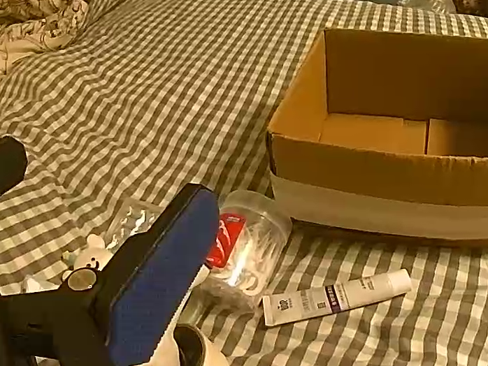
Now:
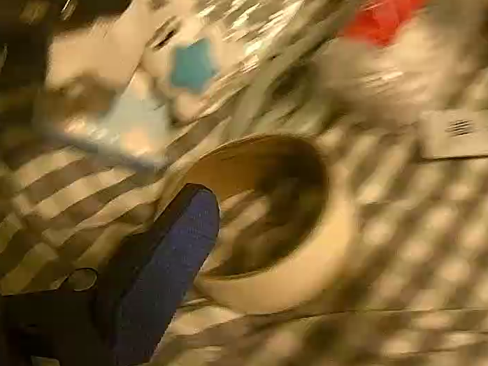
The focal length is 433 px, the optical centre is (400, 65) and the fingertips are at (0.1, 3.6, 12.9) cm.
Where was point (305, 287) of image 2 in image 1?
out of view
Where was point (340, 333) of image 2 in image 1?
out of view
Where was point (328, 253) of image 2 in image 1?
out of view
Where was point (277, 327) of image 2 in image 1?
out of view
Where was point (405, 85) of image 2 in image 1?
[243, 285]
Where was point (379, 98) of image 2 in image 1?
[231, 294]
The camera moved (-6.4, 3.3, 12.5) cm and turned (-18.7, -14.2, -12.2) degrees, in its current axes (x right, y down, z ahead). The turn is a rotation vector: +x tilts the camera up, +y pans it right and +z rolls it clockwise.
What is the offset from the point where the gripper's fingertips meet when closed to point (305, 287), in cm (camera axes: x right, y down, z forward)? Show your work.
Same point in image 1: out of view, so can't triangulate
Estimated depth ≈ 14.4 cm
Right of the camera ≈ -3.5 cm
Down from the camera ≈ 8.3 cm
Offset = (right, down, depth) − fingertips = (-3.5, 8.3, 14.4) − (0.1, 3.6, 12.9) = (-3.6, 4.7, 1.5) cm
Would the fingertips close on that exact spot? no
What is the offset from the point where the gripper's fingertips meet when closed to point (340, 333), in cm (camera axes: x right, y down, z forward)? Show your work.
Same point in image 1: out of view, so can't triangulate
Estimated depth ≈ 13.7 cm
Right of the camera ≈ -2.2 cm
Down from the camera ≈ 10.0 cm
Offset = (right, down, depth) − fingertips = (-2.2, 10.0, 13.7) − (0.1, 3.6, 12.9) = (-2.3, 6.4, 0.8) cm
Would the fingertips close on that exact spot? no
